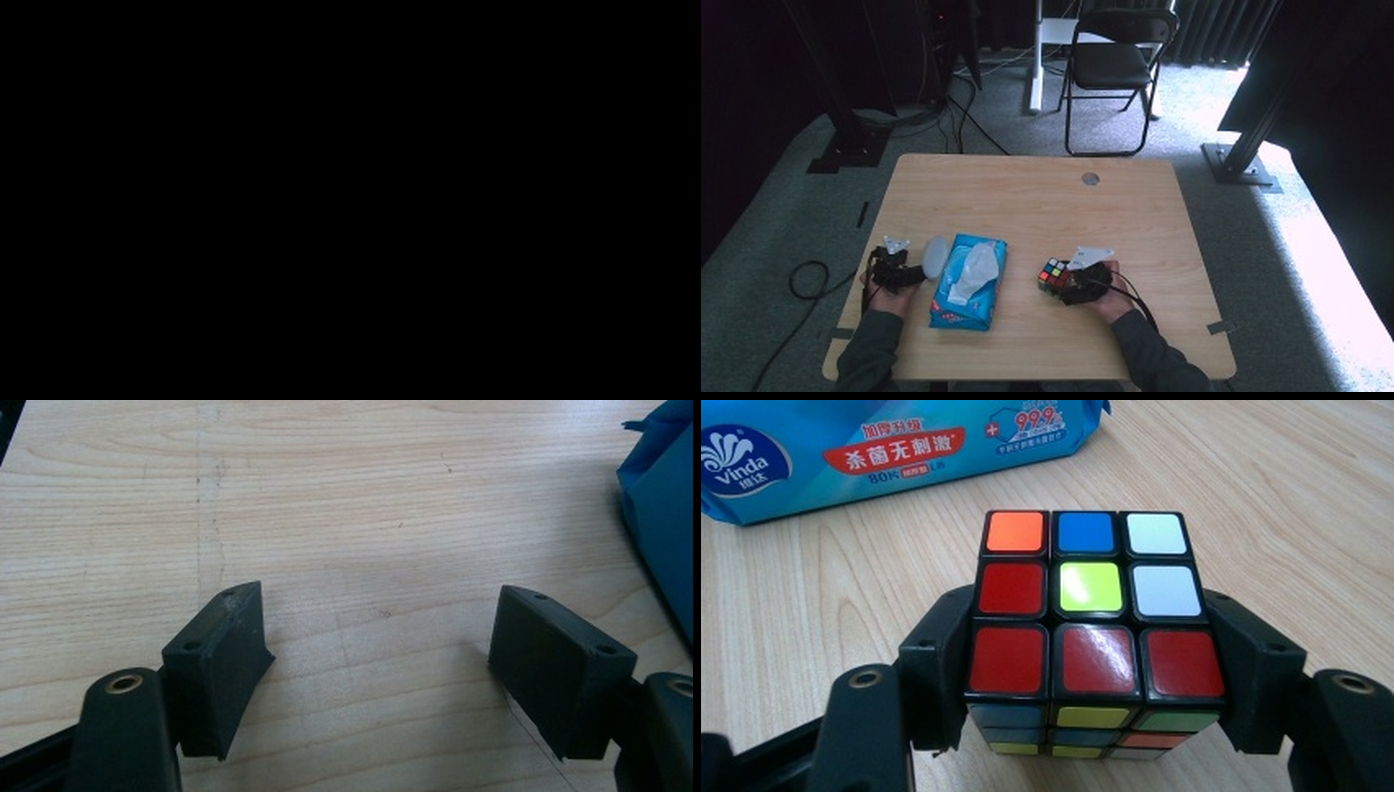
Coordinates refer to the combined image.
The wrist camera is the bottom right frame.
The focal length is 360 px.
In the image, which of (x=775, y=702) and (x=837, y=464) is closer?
(x=775, y=702)

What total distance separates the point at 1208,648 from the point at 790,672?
14.3 cm

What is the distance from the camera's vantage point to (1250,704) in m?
0.064

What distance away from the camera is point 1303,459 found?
206 mm

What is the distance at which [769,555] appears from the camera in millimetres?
161

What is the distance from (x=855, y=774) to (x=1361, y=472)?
0.892 ft

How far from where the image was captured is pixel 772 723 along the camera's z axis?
0.397 ft

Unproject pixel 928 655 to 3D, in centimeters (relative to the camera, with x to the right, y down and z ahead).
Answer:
(-2.1, 1.0, 6.3)

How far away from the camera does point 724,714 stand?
0.123 meters

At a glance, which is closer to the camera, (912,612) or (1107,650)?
(1107,650)

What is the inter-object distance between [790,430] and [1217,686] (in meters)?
0.175

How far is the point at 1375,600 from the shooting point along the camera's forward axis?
152 millimetres

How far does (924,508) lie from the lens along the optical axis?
180 millimetres

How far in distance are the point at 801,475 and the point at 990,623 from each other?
13.9 centimetres

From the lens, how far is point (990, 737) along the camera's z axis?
0.086m

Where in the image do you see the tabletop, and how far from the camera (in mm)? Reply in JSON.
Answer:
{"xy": [1289, 505], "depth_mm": 184}

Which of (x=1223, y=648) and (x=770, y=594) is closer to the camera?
(x=1223, y=648)

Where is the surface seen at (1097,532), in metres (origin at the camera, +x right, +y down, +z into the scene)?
(0.012, -0.015, 0.085)
